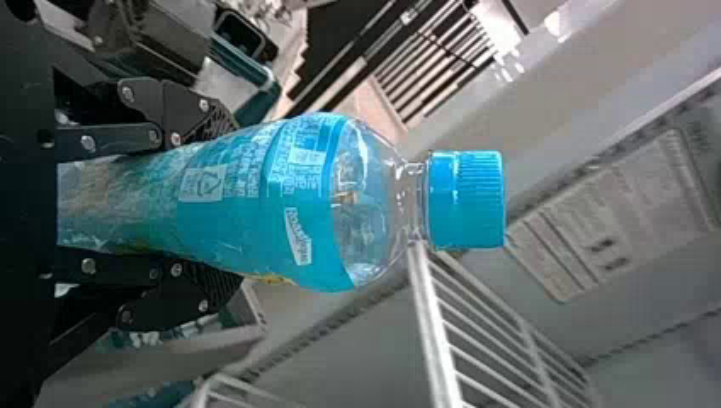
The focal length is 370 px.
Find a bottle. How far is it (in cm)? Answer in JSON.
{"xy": [291, 201], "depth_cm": 10.0}
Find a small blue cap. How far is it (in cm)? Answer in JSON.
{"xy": [466, 198], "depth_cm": 11.9}
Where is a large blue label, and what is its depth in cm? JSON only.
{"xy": [254, 191], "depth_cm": 10.4}
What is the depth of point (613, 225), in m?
0.302
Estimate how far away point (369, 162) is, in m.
0.113
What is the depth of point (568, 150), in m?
0.256
